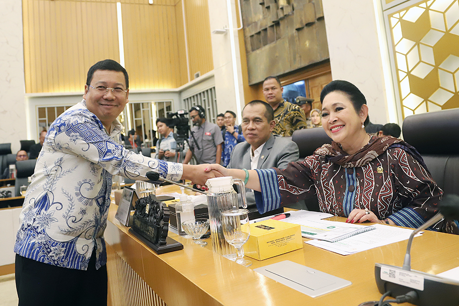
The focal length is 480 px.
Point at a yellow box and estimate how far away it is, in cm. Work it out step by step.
Pixel: (272, 239)
Edge pixels: (243, 245), (300, 233)
Apparent size = √((300 - 243)² + (245 - 233)²) = 58 px
Actual size ≈ 18.2 cm
Distance = focal length × actual size / apparent size = 480 × 18.2 / 58 = 150.6 cm
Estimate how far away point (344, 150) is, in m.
2.15
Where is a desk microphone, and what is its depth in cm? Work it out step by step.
Pixel: (158, 178)
Edge pixels: (146, 174), (206, 193)
Apparent size = √((206 - 146)² + (193 - 174)²) = 63 px
Actual size ≈ 22.5 cm
Distance = focal length × actual size / apparent size = 480 × 22.5 / 63 = 171.4 cm
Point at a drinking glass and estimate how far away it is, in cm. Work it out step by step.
Pixel: (237, 231)
Edge pixels: (232, 208), (244, 266)
Apparent size = √((244 - 232)² + (266 - 208)²) = 59 px
Actual size ≈ 17.9 cm
Distance = focal length × actual size / apparent size = 480 × 17.9 / 59 = 145.6 cm
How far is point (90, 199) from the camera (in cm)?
188.2
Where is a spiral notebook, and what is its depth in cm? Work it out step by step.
Pixel: (330, 230)
Edge pixels: (301, 229), (374, 228)
Apparent size = √((374 - 301)² + (229 - 228)²) = 73 px
Actual size ≈ 26.2 cm
Distance = focal length × actual size / apparent size = 480 × 26.2 / 73 = 172.3 cm
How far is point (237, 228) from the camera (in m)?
1.44
